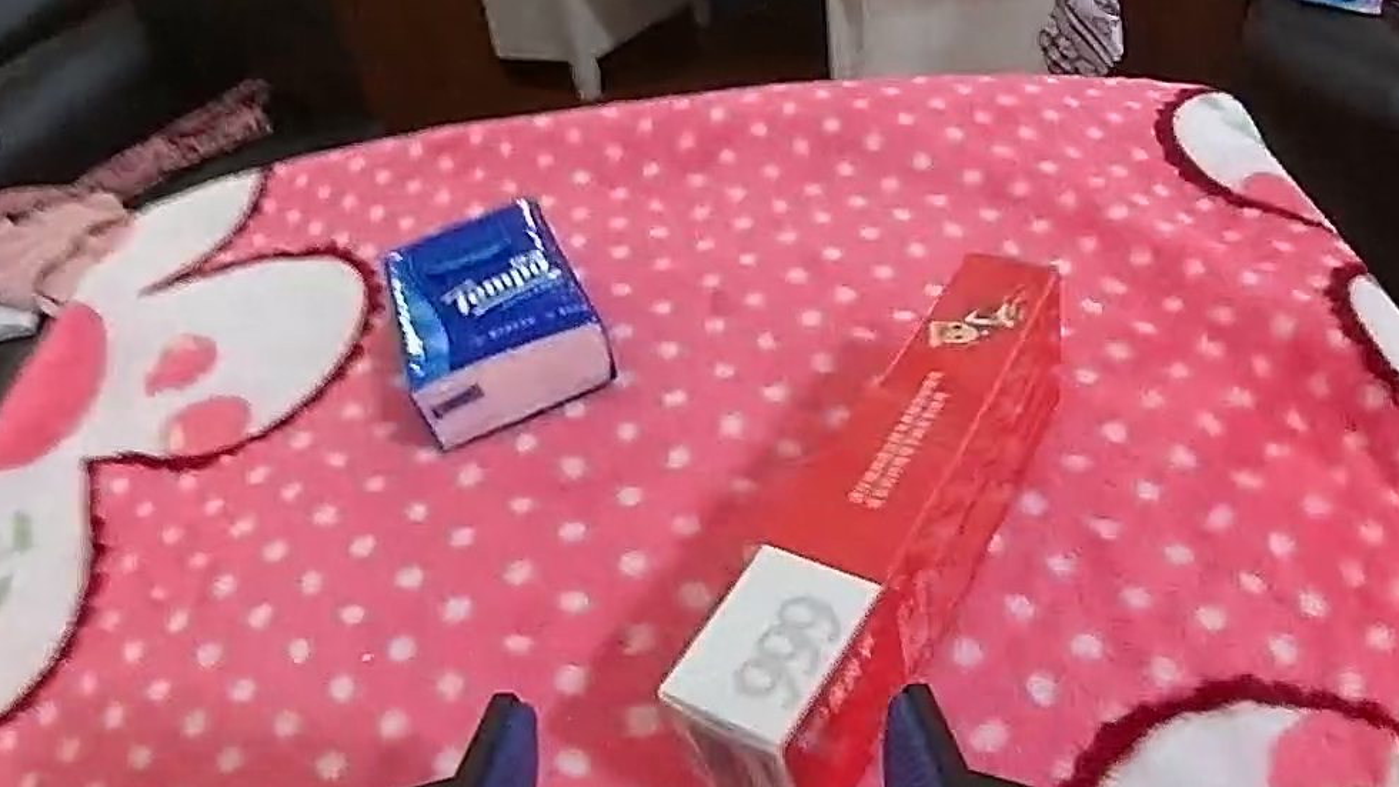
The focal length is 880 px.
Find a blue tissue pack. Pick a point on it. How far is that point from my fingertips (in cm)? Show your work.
Where the fingertips would meet: at (717, 725), depth ≈ 12.9 cm
Blue tissue pack: at (503, 337), depth ≈ 21.8 cm
Ahead = object depth − fingertip depth = 21.8 − 12.9 = 8.9 cm
Right of the fingertips ≈ -5.4 cm
Down from the fingertips ≈ -7.3 cm
Straight-line distance = √(ahead² + right² + down²) = √(8.9² + (-5.4)² + (-7.3)²) = 12.7 cm
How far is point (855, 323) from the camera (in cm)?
24.8
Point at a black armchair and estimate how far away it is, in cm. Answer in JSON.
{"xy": [1391, 99], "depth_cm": 72.4}
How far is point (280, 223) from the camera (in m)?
0.324
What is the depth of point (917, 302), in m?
0.251
